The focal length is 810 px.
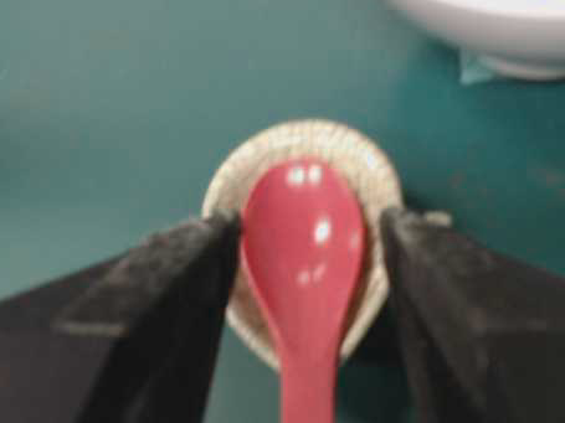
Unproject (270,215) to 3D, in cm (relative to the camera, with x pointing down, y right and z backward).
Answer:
(0.1, -0.4, -25.2)

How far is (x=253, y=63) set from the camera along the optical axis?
1.085ft

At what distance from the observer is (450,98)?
0.298 metres

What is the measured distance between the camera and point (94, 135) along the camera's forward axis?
32.3 cm

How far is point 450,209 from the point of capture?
26.9 cm

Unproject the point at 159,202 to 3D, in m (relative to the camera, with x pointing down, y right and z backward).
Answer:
(-0.003, -0.044, -0.294)

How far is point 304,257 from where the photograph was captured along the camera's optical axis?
0.791 ft

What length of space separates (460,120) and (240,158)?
0.278ft

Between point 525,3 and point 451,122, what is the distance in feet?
0.193

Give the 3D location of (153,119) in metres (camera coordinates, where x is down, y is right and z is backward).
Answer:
(-0.036, -0.051, -0.322)

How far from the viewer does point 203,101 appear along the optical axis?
323 millimetres

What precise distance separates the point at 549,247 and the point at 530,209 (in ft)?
0.052

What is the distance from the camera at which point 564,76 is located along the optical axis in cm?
28.6

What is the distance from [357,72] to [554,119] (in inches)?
3.10

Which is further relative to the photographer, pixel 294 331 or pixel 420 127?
pixel 420 127

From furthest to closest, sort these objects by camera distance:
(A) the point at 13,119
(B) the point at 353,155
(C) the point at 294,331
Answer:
(A) the point at 13,119 > (B) the point at 353,155 > (C) the point at 294,331

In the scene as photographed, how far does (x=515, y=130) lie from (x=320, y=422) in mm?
140

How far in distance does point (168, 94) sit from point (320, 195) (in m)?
0.107

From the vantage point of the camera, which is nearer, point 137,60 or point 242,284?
point 242,284

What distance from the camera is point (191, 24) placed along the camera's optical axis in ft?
1.163

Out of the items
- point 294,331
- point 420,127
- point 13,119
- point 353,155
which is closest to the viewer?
point 294,331

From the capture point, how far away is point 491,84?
29.8cm

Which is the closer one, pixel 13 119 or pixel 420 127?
pixel 420 127
